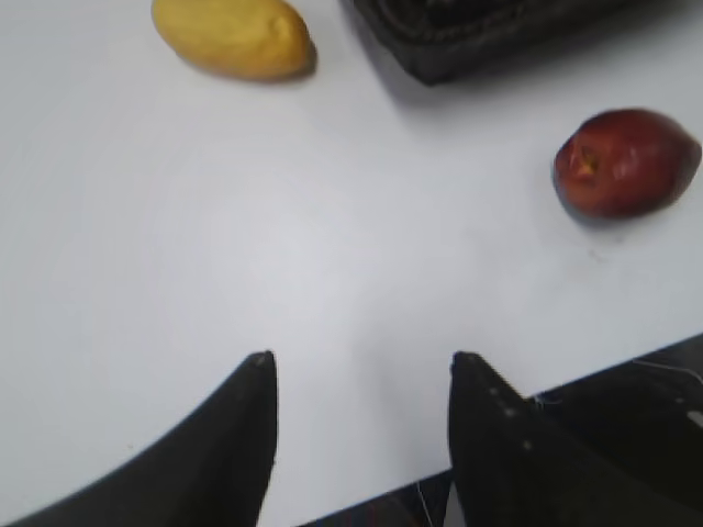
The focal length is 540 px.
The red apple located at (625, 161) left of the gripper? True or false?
false
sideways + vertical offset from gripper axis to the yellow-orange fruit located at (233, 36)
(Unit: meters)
0.089 m to the left, 0.073 m up
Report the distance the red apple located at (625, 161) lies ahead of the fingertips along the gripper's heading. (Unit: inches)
9.1 in
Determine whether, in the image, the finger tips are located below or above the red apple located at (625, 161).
below
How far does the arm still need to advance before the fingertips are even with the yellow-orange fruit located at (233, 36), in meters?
0.314 m
